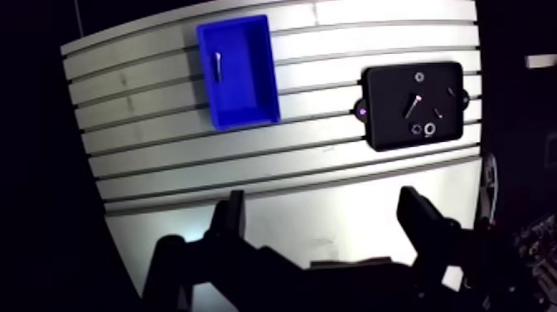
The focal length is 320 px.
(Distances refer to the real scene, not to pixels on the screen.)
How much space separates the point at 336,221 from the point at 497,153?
1613 millimetres

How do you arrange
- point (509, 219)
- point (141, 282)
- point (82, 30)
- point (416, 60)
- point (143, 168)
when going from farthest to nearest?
1. point (509, 219)
2. point (82, 30)
3. point (141, 282)
4. point (143, 168)
5. point (416, 60)

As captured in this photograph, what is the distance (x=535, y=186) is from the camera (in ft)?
5.429

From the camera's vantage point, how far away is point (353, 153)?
0.563 metres

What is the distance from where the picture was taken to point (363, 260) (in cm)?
63.1

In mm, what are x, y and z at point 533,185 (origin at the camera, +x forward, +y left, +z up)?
(1652, -1883, -184)

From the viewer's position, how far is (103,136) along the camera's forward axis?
54.5cm

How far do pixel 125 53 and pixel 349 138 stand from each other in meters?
0.427

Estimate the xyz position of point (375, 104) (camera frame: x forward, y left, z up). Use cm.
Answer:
(53.0, -19.0, 9.7)

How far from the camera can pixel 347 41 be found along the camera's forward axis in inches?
19.57

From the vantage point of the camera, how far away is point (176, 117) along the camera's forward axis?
0.537 metres

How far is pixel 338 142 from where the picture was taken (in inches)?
22.05

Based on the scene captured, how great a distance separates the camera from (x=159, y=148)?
21.83 inches

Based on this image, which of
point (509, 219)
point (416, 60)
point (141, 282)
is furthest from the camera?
point (509, 219)

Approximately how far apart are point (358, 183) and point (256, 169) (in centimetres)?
19.0

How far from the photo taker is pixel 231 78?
514 millimetres

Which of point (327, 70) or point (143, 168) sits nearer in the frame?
point (327, 70)

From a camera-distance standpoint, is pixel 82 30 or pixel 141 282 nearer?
pixel 141 282

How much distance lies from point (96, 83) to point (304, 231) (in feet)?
1.590

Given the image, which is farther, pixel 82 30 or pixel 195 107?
pixel 82 30

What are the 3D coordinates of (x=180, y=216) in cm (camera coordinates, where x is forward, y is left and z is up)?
(58.9, 16.5, -10.9)

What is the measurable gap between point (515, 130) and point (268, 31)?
1898 mm

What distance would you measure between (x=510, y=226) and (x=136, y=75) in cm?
242.1
